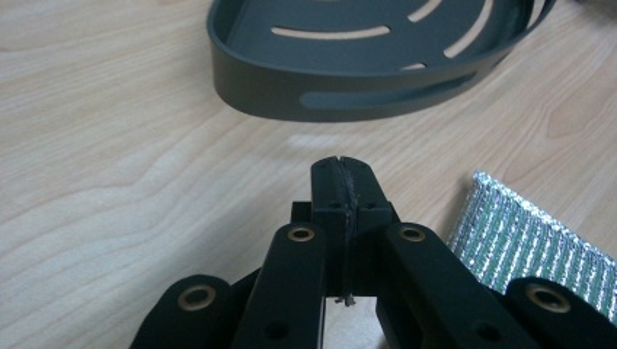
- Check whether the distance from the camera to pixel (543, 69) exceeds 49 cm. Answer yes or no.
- No
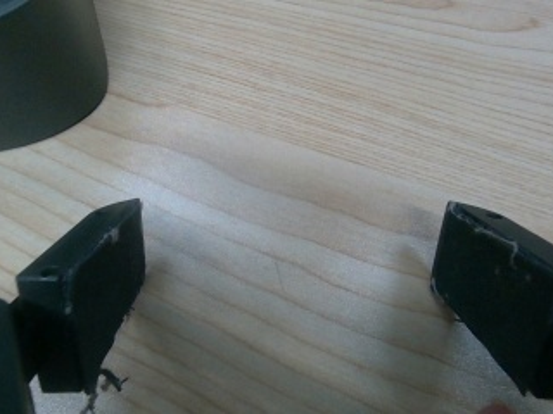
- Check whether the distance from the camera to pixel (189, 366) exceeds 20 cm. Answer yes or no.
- No
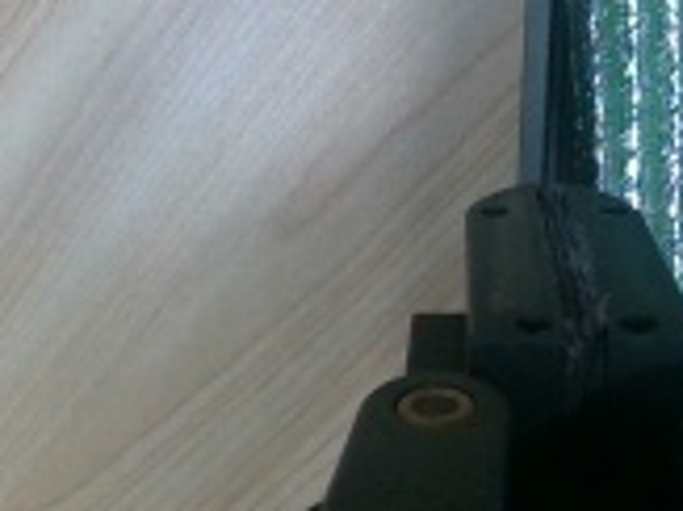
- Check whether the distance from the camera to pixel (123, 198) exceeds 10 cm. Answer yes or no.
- Yes
